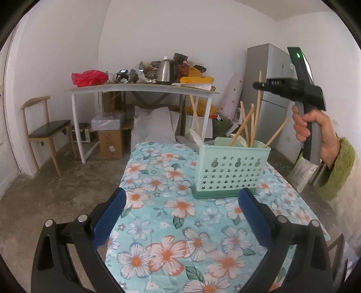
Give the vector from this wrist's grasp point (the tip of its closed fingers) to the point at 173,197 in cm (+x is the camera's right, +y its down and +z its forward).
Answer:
(-1.6, 6.9, 17.8)

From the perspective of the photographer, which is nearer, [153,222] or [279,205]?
[153,222]

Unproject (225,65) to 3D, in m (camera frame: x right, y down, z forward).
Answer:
(0.715, -1.374, 1.820)

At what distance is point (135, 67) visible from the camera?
1594 mm

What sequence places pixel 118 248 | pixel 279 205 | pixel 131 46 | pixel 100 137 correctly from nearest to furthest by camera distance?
pixel 118 248 < pixel 279 205 < pixel 100 137 < pixel 131 46

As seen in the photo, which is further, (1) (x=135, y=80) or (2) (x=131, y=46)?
(2) (x=131, y=46)

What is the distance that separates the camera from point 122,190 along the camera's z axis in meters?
0.100

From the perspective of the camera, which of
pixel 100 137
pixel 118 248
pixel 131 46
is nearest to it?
pixel 118 248

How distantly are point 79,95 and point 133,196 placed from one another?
1.940m

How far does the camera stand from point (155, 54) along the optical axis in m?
1.679

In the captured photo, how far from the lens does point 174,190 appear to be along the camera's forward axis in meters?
0.333

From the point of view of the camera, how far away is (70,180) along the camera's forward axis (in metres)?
0.861

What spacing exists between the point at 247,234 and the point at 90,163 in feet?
4.397

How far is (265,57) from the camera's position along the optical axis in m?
1.297

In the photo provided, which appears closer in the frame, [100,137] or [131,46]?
[100,137]

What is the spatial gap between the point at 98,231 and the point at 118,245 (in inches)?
7.14

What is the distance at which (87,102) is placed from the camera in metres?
1.651

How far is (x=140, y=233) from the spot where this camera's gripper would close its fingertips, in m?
0.157

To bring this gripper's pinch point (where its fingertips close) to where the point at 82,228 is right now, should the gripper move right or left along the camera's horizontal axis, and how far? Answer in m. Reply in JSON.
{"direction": "left", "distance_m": 0.054}

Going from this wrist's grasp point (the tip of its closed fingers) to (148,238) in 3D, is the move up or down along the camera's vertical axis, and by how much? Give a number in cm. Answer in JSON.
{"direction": "down", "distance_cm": 11.8}

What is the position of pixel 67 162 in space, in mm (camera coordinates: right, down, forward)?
(-1138, 105, 1048)

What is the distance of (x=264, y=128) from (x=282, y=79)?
190.6 centimetres

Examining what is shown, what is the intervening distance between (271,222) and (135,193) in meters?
0.289

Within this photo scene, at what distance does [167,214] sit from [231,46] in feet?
8.029

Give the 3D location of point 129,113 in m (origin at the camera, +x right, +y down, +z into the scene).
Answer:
(-0.650, -0.479, 1.623)

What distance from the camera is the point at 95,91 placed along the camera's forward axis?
80.6 centimetres

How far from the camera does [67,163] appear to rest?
1.038 meters
